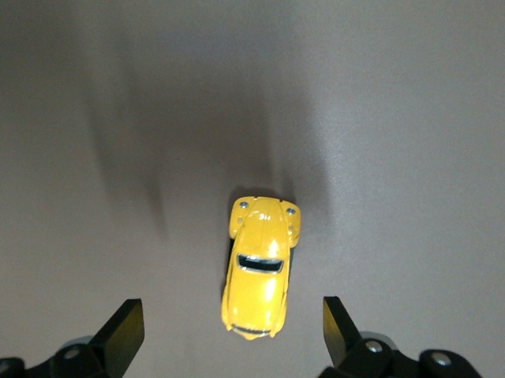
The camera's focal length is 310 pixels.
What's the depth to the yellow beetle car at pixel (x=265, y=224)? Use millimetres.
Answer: About 184 mm.
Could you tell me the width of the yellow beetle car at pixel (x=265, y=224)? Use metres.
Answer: About 0.038 m.
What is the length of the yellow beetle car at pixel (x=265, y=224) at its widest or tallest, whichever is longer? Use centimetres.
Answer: About 9.3 cm.
